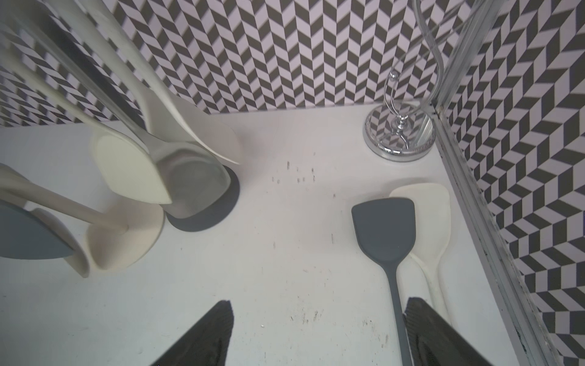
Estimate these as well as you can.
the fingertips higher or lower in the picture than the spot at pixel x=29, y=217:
lower
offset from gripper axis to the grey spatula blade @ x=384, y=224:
right: 11.5 cm and down: 9.0 cm
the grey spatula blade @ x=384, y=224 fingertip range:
23.8 cm
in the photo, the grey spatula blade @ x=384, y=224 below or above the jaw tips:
above
